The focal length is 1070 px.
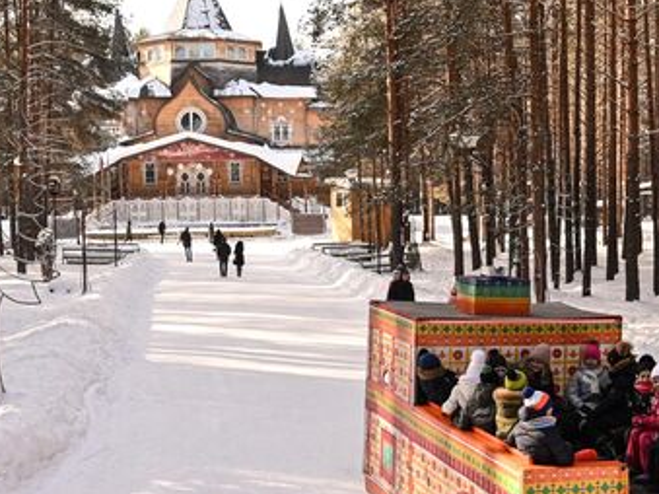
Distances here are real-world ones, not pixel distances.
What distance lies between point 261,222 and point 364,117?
123 feet

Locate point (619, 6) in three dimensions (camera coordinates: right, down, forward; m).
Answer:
(6.99, -5.77, 26.00)

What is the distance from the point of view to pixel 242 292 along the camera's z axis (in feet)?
102

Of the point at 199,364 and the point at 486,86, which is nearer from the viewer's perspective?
the point at 199,364

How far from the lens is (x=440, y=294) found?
28.2 meters

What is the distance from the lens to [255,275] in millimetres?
38109

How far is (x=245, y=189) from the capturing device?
253 ft

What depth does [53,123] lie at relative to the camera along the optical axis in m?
40.8

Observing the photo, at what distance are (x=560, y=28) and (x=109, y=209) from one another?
4953 centimetres

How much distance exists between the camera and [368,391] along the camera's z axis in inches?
398

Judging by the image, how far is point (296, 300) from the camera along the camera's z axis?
28.7 meters

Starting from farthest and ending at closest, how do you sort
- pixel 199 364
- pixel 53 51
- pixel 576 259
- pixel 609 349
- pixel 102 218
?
pixel 102 218, pixel 53 51, pixel 576 259, pixel 199 364, pixel 609 349

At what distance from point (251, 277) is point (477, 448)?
30377mm

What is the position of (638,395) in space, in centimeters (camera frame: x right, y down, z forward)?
(241, 116, 822)

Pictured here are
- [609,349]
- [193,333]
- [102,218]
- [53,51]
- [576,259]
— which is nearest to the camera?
[609,349]

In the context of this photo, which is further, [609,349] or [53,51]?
[53,51]

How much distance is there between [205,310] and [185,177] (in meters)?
52.0

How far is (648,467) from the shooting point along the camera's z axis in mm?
7328

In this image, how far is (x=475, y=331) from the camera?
8.84 metres

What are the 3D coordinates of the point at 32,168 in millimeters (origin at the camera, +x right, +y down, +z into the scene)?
(-8881, -2328, 32841)

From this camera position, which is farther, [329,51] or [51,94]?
[329,51]

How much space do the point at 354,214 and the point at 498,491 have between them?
45.1 meters

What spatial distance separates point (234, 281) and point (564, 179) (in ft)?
36.3
